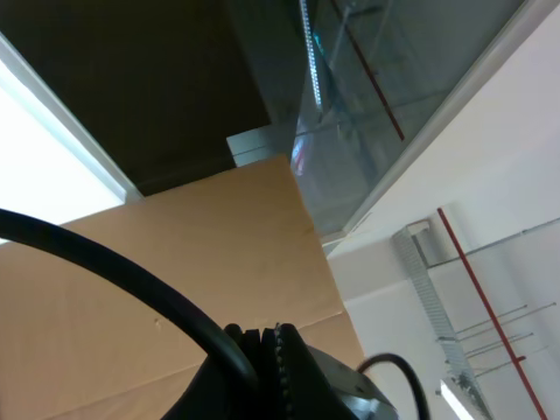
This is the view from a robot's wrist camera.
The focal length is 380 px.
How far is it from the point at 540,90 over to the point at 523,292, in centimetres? I'd say 253 centimetres.
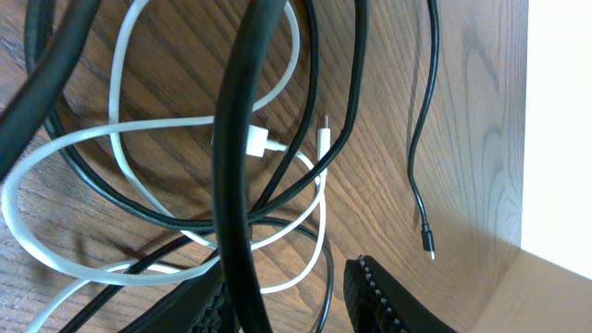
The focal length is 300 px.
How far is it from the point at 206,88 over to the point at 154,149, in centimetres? I'd say 3 centimetres.
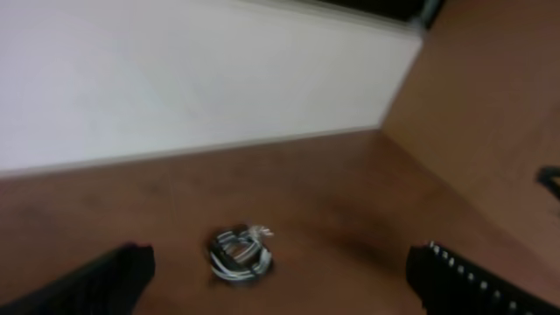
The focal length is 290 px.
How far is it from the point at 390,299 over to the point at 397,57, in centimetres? I'd say 77 centimetres.
